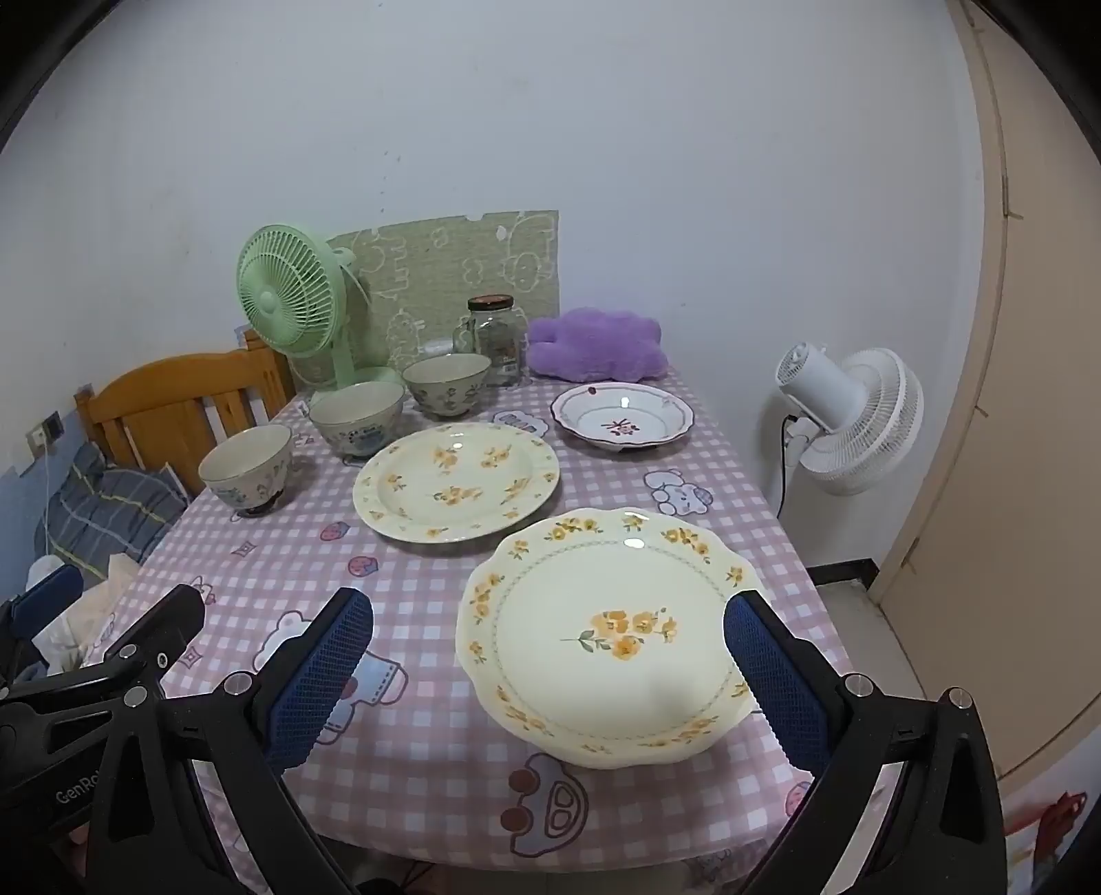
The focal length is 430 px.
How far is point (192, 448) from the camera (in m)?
0.812
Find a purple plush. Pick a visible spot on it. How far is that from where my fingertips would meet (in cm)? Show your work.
Where the fingertips would meet: at (550, 589), depth ≈ 12.9 cm
Purple plush: at (586, 343), depth ≈ 64.4 cm
Forward = object depth - fingertip depth = 64.4 - 12.9 = 51.5 cm
Right of the fingertips ≈ 6.0 cm
Down from the fingertips ≈ -23.8 cm
Straight-line distance = √(forward² + right² + down²) = √(51.5² + 6.0² + (-23.8)²) = 57.0 cm
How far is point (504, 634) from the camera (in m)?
0.274
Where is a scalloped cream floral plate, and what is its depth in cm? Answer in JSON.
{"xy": [590, 644], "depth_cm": 27.6}
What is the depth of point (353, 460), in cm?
50.0
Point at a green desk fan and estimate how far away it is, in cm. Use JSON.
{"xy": [292, 293], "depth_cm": 46.1}
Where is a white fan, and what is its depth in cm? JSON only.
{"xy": [861, 405], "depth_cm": 56.3}
